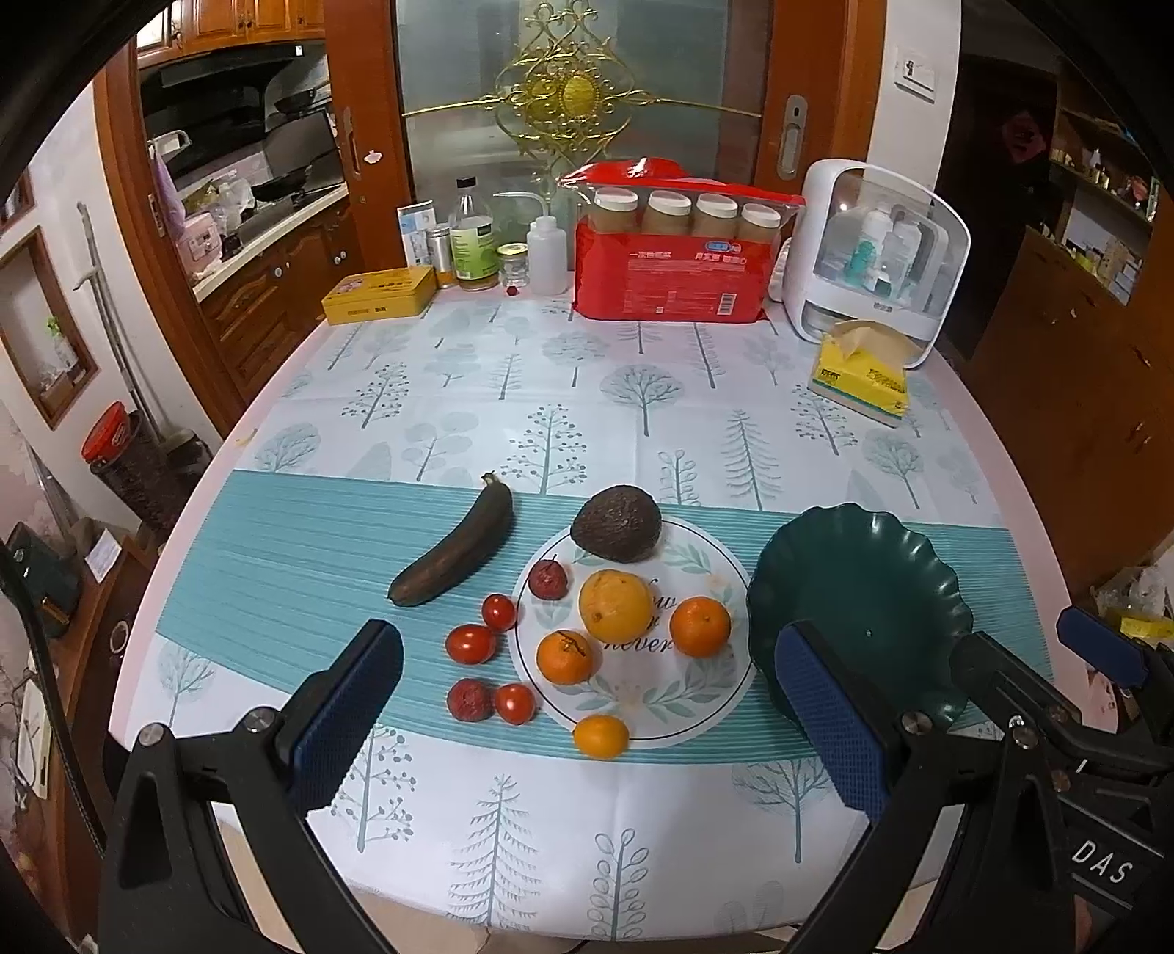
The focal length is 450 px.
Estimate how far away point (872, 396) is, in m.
0.472
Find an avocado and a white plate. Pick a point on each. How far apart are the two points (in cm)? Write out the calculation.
Avocado: at (617, 525), depth ≈ 33.2 cm
White plate: at (670, 697), depth ≈ 30.0 cm
Gap across the image ≈ 13.0 cm
Depth gap = 33.2 - 30.0 = 3.2 cm
Distance = √(gap across the image² + depth gap²) = √(13.0² + 3.2²) = 13.4 cm
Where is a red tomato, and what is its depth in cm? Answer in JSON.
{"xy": [470, 643], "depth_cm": 30.1}
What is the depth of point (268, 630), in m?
0.318
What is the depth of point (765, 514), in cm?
40.1
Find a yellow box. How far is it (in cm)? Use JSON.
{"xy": [397, 293], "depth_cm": 60.3}
